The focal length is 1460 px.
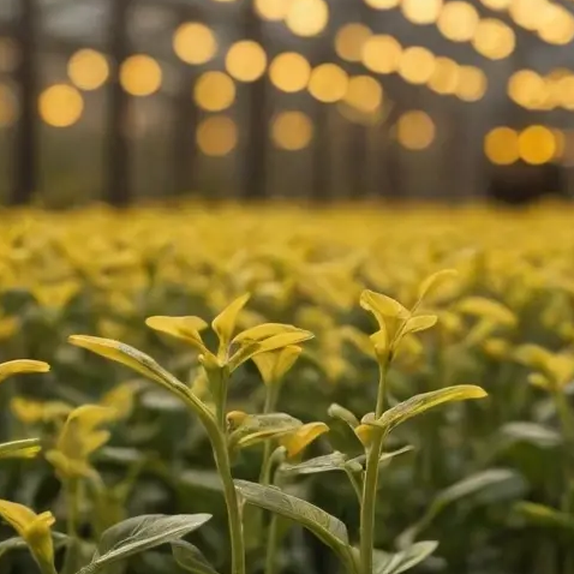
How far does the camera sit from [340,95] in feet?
78.2

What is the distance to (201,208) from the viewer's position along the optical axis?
6.03 metres

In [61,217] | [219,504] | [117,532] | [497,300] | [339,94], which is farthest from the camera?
[339,94]

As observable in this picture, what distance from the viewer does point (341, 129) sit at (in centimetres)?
2601

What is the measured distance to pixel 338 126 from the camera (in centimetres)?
2587

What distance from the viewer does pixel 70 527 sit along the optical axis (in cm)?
159

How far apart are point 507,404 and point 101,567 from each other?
132cm

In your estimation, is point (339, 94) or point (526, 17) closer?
point (526, 17)

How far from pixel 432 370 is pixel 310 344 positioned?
20cm

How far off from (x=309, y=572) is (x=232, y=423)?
67cm

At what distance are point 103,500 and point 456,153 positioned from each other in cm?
3016

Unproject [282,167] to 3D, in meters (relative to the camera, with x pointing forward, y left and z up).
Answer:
(23.69, 0.07, 1.94)

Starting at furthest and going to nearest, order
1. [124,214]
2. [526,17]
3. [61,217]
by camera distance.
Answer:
[526,17]
[124,214]
[61,217]

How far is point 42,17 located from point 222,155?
4617 mm

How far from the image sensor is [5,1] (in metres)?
17.6

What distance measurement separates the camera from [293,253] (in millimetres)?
2693

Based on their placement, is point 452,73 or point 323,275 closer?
point 323,275

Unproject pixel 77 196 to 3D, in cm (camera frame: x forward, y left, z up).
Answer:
(1188, 171, 74)

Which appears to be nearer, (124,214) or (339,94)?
(124,214)

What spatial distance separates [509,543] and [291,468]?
110 cm

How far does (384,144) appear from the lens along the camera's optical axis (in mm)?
27094

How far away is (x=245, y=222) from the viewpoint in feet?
15.7

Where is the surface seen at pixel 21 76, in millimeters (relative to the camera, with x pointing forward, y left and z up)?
(11506, 2117, 1673)
